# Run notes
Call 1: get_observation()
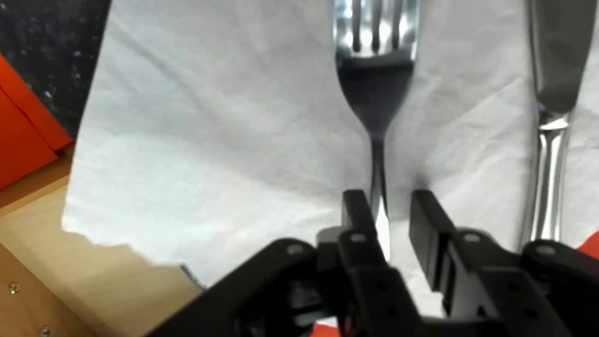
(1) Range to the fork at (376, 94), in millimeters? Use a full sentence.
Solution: From where the picture was taken, the fork at (376, 94) is about 151 millimetres away.
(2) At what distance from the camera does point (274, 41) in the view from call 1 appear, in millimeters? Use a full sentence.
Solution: In camera coordinates, point (274, 41) in the view from call 1 has a depth of 148 millimetres.
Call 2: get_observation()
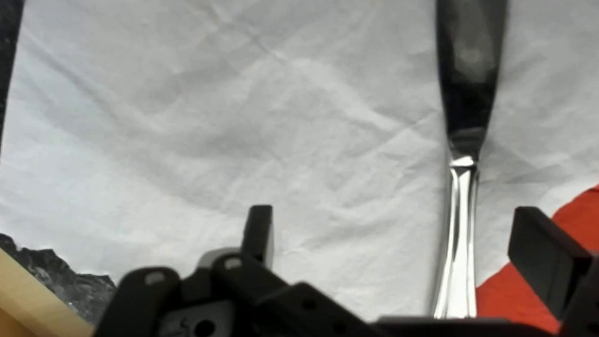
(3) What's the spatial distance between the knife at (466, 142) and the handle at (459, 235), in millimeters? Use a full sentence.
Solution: The direct distance between the knife at (466, 142) and the handle at (459, 235) works out to 41 millimetres.
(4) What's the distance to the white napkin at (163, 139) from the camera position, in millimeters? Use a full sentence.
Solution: The distance between the lens and the white napkin at (163, 139) is 161 millimetres.
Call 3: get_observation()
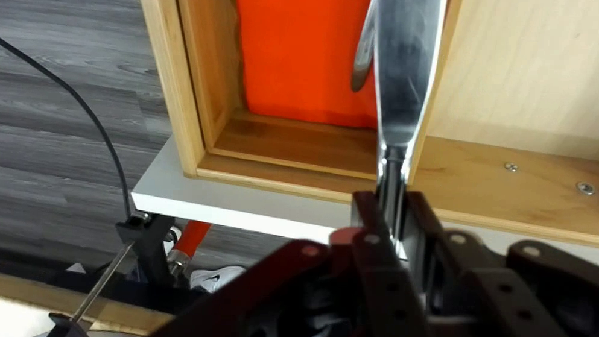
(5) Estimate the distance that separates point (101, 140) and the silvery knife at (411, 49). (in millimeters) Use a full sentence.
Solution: Point (101, 140) and the silvery knife at (411, 49) are 1577 millimetres apart.
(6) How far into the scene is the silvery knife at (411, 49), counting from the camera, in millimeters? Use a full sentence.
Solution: The silvery knife at (411, 49) appears at a camera distance of 152 millimetres.
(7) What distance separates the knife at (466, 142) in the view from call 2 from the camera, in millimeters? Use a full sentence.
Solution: The knife at (466, 142) in the view from call 2 sits 153 millimetres from the camera.
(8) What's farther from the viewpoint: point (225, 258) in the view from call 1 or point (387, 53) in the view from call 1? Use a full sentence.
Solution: Between point (225, 258) in the view from call 1 and point (387, 53) in the view from call 1, the object deeper in the scene is point (225, 258) in the view from call 1.
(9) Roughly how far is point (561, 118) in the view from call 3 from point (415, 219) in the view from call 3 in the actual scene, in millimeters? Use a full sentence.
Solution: The direct distance between point (561, 118) in the view from call 3 and point (415, 219) in the view from call 3 works out to 236 millimetres.
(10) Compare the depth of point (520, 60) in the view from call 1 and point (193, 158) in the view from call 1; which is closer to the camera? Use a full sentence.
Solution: Of point (520, 60) in the view from call 1 and point (193, 158) in the view from call 1, the one in front from the camera's view is point (520, 60) in the view from call 1.
